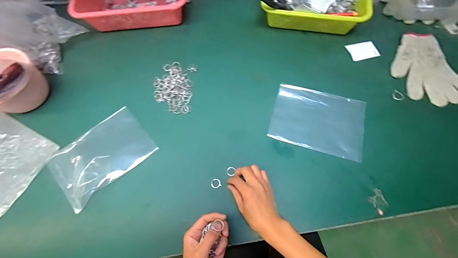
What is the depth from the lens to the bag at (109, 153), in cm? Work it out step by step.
Edges: (61, 188), (142, 126)
True size across the line of sight ≈ 22.3 cm
Size in pixels = √((142 − 61)² + (188 − 126)²) = 102 px
Focal length ≈ 200 px
Depth = focal length × true size ÷ size in pixels = 200 × 22.3 ÷ 102 = 43.7 cm
